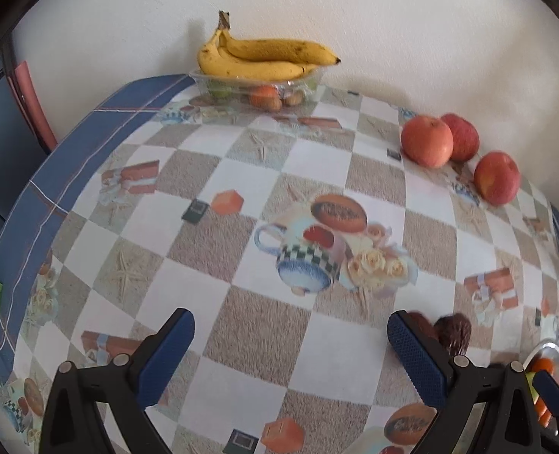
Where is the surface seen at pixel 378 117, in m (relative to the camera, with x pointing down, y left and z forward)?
(-0.175, -0.153, 0.313)

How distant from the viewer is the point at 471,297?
0.162m

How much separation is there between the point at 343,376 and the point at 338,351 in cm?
2.0

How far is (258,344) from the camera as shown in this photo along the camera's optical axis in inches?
5.93

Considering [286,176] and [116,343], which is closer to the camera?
[116,343]

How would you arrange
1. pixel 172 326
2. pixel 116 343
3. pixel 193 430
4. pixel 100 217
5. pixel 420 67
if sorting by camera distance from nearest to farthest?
pixel 172 326 → pixel 193 430 → pixel 116 343 → pixel 100 217 → pixel 420 67

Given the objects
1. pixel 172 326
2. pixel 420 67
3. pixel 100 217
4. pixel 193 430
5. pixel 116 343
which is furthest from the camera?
pixel 420 67

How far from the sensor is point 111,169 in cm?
24.1

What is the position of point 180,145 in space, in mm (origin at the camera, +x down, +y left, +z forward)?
(-102, 123, 258)

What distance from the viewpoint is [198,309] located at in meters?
0.163

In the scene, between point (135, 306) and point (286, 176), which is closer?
point (135, 306)

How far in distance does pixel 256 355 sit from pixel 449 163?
13.87 inches

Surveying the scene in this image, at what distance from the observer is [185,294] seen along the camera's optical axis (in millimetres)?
168

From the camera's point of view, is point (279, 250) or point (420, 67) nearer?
point (279, 250)

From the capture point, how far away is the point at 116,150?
26.3 centimetres

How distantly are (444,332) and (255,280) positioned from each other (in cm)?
15.4

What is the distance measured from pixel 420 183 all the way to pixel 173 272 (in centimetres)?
27.2

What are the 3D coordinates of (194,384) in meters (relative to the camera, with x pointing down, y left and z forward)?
(0.111, 0.063, 0.131)

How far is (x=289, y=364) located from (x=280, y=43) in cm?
36.7

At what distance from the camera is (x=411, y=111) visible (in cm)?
33.1

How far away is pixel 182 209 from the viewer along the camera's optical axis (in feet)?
0.688

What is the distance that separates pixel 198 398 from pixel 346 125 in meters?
0.345

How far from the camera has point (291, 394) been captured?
0.429 ft
